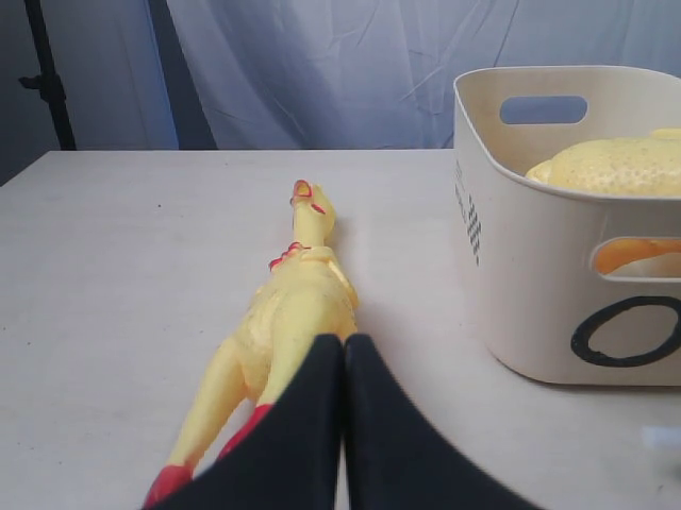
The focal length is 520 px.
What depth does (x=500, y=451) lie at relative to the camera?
0.308 m

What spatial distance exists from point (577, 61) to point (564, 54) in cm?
2.2

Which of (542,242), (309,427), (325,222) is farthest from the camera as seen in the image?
(325,222)

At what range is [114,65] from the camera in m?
1.011

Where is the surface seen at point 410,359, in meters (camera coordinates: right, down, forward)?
(0.050, 0.091, 0.371)

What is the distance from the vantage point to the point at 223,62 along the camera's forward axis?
34.65 inches

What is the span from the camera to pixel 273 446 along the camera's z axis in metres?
0.072

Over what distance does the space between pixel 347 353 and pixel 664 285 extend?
0.805 feet

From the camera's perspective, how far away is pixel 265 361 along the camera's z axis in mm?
300

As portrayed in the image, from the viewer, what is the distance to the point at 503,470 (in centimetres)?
29.7

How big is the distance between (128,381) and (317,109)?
0.586 meters

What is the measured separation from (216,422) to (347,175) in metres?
0.390

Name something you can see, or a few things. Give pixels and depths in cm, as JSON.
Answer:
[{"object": "whole chicken", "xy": [294, 309], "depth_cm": 30.1}]

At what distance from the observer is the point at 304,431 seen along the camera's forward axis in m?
0.077

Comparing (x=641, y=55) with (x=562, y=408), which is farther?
(x=641, y=55)

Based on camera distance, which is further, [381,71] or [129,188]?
[381,71]

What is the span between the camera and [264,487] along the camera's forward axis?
6.2 centimetres

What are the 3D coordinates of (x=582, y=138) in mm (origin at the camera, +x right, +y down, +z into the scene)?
(223, -85, 483)
